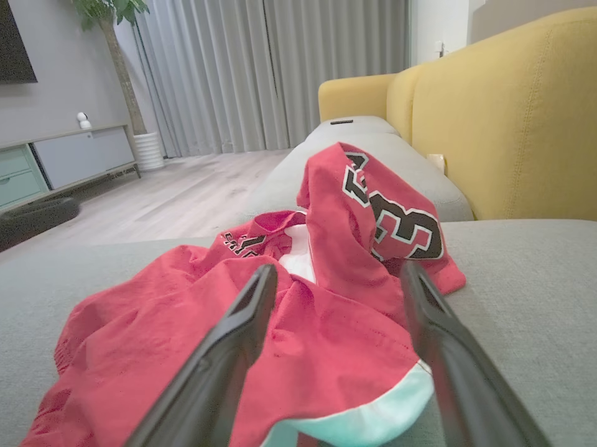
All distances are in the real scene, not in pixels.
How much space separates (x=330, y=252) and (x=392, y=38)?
392.1 centimetres

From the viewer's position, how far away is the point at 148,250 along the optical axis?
498 millimetres

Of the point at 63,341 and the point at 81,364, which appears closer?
the point at 81,364

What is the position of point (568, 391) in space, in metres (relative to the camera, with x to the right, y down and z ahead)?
(0.179, 0.112, 0.172)

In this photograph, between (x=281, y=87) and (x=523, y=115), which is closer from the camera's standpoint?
(x=523, y=115)

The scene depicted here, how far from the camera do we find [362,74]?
357.2cm

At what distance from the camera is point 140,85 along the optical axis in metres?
3.889

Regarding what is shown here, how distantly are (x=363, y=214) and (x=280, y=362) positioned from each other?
10.4 centimetres

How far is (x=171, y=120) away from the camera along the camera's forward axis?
4.108m

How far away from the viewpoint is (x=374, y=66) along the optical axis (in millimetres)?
3520

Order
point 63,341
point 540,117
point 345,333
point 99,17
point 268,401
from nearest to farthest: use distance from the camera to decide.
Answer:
point 268,401, point 345,333, point 63,341, point 540,117, point 99,17

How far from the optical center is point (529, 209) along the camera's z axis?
55.4 cm

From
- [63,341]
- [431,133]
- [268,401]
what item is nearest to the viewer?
[268,401]

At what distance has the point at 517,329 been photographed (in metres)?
0.224

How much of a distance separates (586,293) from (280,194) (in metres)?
0.626

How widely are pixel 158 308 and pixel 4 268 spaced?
475 millimetres

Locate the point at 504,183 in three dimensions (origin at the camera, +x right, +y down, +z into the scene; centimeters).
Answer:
(41.5, -8.3, 58.1)

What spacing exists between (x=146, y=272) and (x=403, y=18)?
13.000 feet

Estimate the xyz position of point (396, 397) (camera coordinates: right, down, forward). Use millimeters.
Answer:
(51, 91, 148)

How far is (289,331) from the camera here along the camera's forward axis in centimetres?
19.6

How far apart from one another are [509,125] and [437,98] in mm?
579

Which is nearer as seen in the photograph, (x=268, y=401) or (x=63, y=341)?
(x=268, y=401)

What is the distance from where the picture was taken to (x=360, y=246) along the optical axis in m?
0.199
